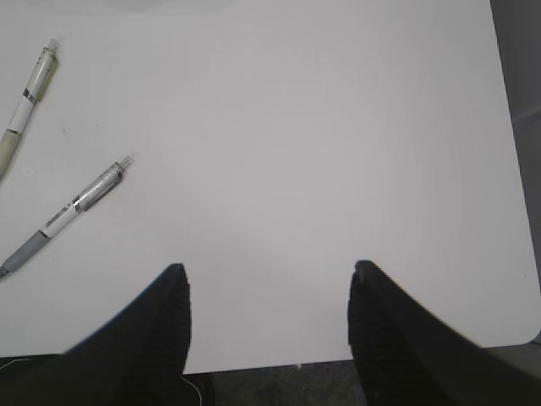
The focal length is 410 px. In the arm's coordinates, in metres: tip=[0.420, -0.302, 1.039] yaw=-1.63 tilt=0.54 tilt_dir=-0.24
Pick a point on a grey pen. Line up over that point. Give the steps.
Grey pen: at (113, 175)
Where the gripper would land: (233, 245)
Offset right in the picture ~ -0.106 m
Offset up in the picture ~ 0.063 m
Picture right, in the arm's axes = (cos(yaw), sin(yaw)) = (cos(-1.63), sin(-1.63)) = (-0.059, -0.998)
Picture up, in the arm's axes = (-sin(yaw), cos(yaw)) = (0.998, -0.059)
Move = offset right * picture right + offset up * picture up = -0.106 * (-0.059, -0.998) + 0.063 * (0.998, -0.059) = (0.069, 0.102) m
Goal = tip + move = (0.420, -0.302) + (0.069, 0.102) = (0.489, -0.200) m
Length of the move = sqrt(0.069**2 + 0.102**2) = 0.123 m
Lined up before moving (within 0.02 m)? 0.123 >= 0.02, so no
